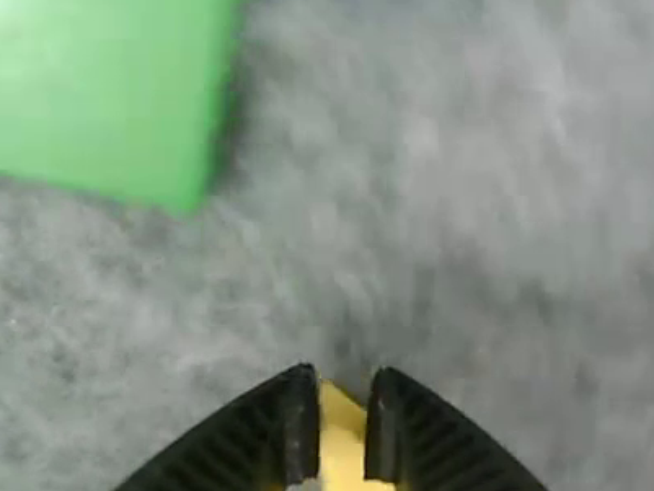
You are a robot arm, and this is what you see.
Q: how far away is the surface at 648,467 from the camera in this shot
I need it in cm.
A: 13.4
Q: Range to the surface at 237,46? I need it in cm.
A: 10.7
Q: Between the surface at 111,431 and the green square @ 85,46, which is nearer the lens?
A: green square @ 85,46
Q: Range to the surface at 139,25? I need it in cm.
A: 9.9
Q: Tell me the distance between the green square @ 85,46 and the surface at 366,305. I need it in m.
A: 0.057
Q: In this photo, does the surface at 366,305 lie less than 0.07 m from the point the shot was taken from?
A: no
